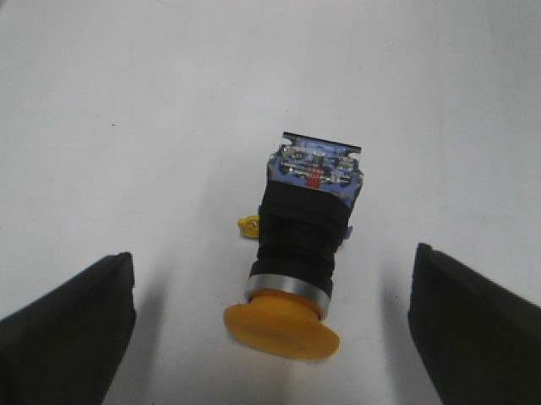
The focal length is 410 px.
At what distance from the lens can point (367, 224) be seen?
0.595 feet

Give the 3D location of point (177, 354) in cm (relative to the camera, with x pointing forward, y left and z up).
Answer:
(15.3, 3.5, -6.3)

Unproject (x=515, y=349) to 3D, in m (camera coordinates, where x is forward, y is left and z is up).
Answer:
(0.068, -0.040, -0.027)

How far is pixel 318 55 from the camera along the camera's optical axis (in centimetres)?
23.0

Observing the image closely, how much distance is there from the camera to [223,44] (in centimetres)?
23.4

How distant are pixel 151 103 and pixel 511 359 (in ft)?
0.614

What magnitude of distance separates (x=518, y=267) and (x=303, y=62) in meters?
0.142

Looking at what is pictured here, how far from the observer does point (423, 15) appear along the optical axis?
0.813ft

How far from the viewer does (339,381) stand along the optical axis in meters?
0.151

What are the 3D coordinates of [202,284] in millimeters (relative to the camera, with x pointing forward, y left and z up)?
(166, 28, -41)

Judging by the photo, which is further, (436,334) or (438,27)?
(438,27)

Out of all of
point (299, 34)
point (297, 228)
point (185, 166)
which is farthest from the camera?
point (299, 34)

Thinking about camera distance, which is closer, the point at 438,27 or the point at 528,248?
the point at 528,248

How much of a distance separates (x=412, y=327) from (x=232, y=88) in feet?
0.501

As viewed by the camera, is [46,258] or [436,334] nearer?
[436,334]

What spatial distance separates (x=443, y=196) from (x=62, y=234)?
0.166 m

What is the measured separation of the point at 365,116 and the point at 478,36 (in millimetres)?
92

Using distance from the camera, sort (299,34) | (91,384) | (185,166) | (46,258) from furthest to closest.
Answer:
1. (299,34)
2. (185,166)
3. (46,258)
4. (91,384)

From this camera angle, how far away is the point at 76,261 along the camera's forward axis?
6.65 inches

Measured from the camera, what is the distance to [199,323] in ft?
0.522

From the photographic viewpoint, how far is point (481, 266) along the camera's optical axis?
6.78 inches

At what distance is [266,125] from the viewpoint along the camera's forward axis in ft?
0.674

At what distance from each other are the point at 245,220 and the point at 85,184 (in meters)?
0.076
